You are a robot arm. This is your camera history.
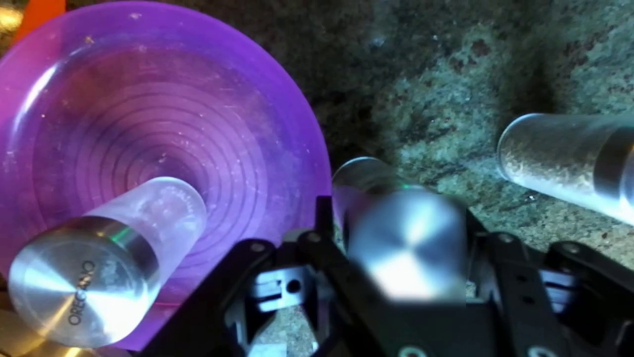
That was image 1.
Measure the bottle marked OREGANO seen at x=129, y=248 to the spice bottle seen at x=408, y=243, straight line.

0.097 metres

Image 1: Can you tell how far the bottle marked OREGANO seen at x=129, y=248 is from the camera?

0.123 metres

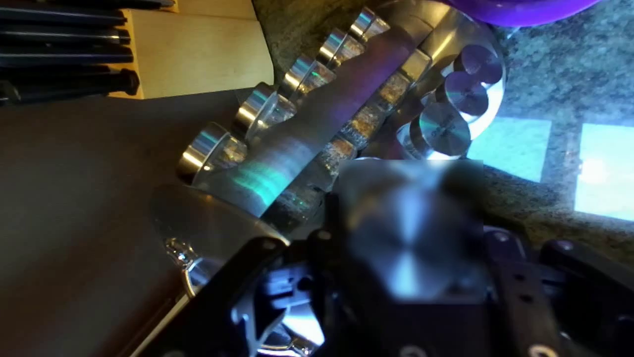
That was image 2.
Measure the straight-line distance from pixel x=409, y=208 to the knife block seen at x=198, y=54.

0.394 metres

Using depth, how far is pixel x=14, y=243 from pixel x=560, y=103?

0.633 metres

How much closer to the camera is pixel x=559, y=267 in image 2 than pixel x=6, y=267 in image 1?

0.081 metres

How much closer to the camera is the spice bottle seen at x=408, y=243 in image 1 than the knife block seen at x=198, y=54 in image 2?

0.309 metres

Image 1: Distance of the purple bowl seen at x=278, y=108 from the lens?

0.198 metres

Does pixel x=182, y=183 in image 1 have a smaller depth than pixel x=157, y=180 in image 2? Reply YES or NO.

YES

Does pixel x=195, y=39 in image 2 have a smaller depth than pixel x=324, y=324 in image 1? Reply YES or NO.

NO

